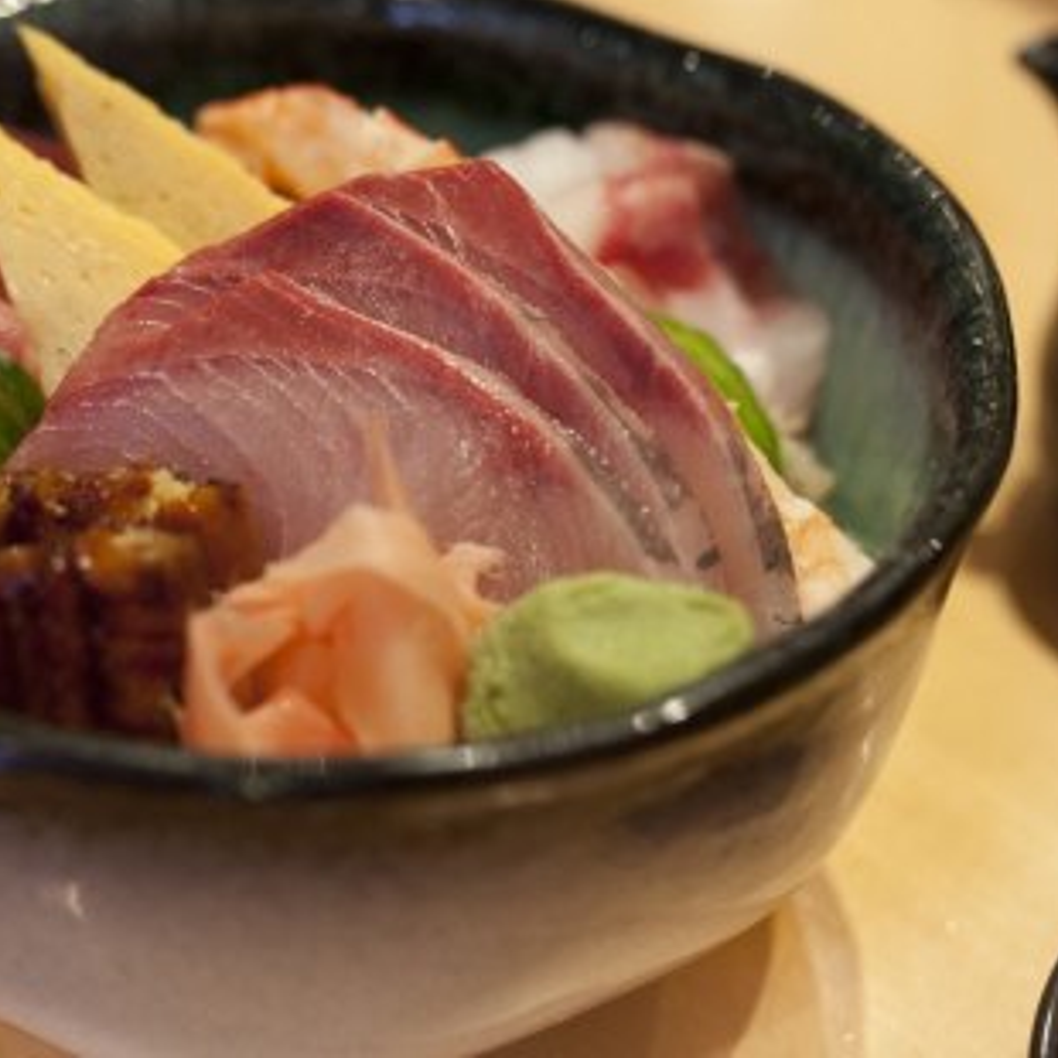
Query: Quick sanity check: the grilled eel piece at x=32, y=588 more than 20 centimetres out from the camera? Return a boolean.
Result: true
Query: How much distance separates the camera from the tuna sashimi slice at x=312, y=431?
Result: 33.7 centimetres
Query: Along the optical axis, what's the offset from the spot at pixel x=329, y=889 to the shrimp at x=315, y=138?
Result: 10.7 centimetres
Query: Along the viewing direction, how far away is the dark glazed bowl rim at x=346, y=776?
Result: 28.9 centimetres
Query: In this picture, how far from the camera is the spot at pixel x=469, y=373?
Result: 33.7 centimetres
Query: What's the camera depth reading for the spot at pixel x=305, y=697?
Result: 31.8 centimetres
Query: What is the distance between the camera and the spot at pixel x=339, y=626?
Result: 31.6 centimetres
Query: Tell me how far it is between the grilled eel piece at x=32, y=588 and the tuna sashimi slice at x=312, y=431.
Result: 4.2 centimetres
